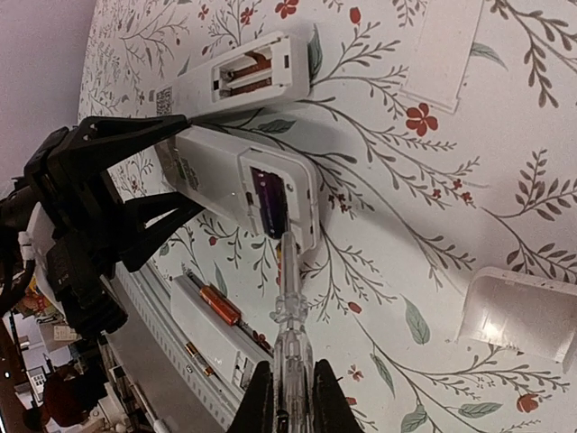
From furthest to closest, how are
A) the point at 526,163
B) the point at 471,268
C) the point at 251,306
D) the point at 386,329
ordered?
the point at 251,306 → the point at 386,329 → the point at 471,268 → the point at 526,163

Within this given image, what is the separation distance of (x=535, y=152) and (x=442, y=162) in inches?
1.57

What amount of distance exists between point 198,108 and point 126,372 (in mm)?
710

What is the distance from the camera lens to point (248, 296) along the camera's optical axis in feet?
0.71

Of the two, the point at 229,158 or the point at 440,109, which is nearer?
the point at 440,109

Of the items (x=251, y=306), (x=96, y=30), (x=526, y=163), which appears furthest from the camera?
(x=96, y=30)

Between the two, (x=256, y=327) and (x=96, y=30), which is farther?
(x=96, y=30)

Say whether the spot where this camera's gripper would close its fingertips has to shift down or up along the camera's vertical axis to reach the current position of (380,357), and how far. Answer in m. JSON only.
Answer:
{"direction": "down", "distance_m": 0.025}

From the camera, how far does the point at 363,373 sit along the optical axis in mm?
159

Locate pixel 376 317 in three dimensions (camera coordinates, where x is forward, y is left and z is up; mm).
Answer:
(149, -44, -53)

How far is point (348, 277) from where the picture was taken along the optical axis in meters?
0.16

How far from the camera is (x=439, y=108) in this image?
0.367ft

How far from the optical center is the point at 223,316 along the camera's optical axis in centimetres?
22.7

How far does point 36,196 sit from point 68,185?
2.3 centimetres

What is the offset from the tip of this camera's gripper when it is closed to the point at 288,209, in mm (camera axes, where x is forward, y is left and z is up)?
(50, 2, 55)

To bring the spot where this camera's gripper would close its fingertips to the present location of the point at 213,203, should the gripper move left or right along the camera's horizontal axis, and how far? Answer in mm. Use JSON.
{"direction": "left", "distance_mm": 49}

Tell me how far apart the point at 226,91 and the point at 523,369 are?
21.9 cm

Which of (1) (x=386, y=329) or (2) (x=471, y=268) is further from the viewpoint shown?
(1) (x=386, y=329)

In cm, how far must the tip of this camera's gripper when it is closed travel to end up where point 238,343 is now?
13.2

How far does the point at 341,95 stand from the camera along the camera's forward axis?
0.465 feet

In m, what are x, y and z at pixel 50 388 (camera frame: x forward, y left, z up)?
(1.745, 2.000, -1.450)

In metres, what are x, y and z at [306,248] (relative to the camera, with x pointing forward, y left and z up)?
(0.156, -0.009, -0.017)

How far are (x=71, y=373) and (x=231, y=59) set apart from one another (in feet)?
10.09

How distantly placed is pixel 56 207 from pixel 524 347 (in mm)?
256

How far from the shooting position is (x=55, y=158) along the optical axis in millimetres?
134

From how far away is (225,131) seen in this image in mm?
202

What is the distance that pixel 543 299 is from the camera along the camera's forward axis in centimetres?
9.3
